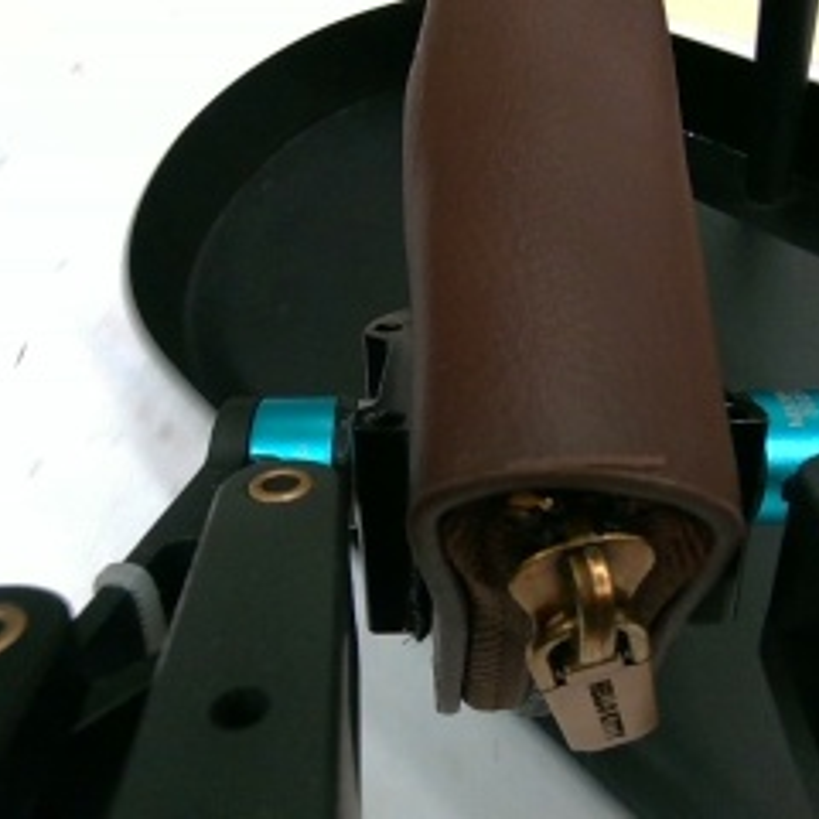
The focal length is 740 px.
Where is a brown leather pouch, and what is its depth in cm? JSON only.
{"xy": [568, 411], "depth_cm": 7.0}
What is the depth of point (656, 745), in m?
0.140
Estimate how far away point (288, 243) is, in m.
0.231
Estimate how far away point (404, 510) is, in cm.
8.8
